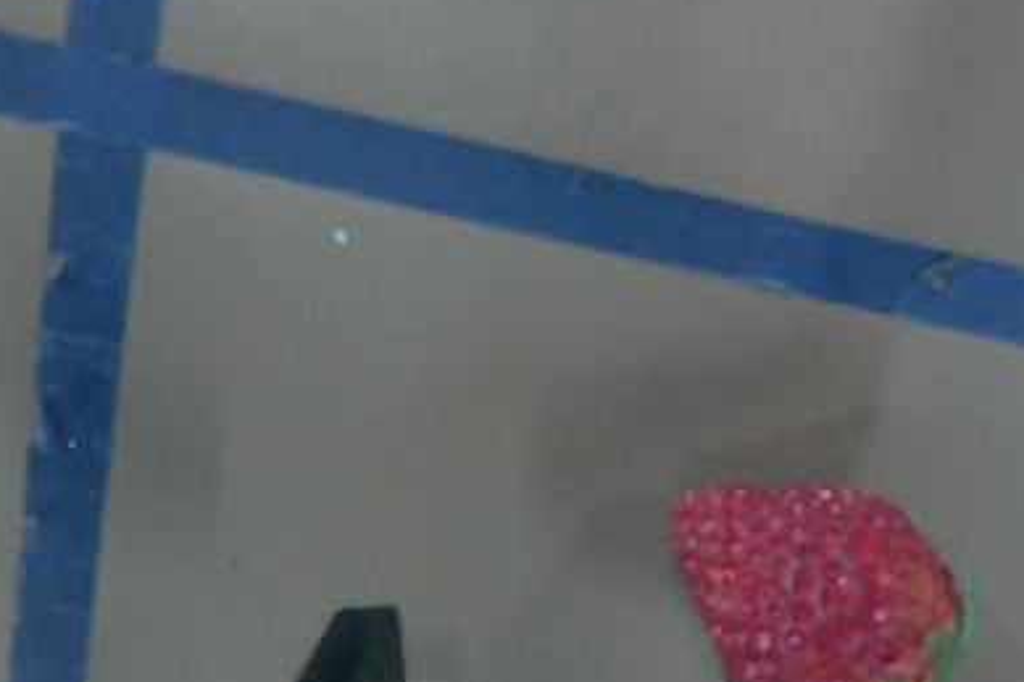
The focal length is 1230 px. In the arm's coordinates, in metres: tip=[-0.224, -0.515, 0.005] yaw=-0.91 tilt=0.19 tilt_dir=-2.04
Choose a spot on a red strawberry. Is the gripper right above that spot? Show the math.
Red strawberry: pixel (835, 617)
Where the gripper would land: (768, 637)
Error right in the image ≈ 0.006 m
Error up in the image ≈ 0.011 m
Image right, in the arm's axes = (cos(yaw), sin(yaw)) = (cos(-0.91), sin(-0.91)) = (0.614, -0.790)
Image up, in the arm's axes = (-sin(yaw), cos(yaw)) = (0.790, 0.614)
Move = error right × image right + error up × image up = 0.006 × (0.614, -0.790) + 0.011 × (0.790, 0.614) = (0.012, 0.002) m
Goal = tip + move = (-0.224, -0.515) + (0.012, 0.002) = (-0.212, -0.513) m
Distance to move = √(0.012² + 0.002²) = 0.012 m
Lined up (within 0.02 m)? 0.012 < 0.02, so yes
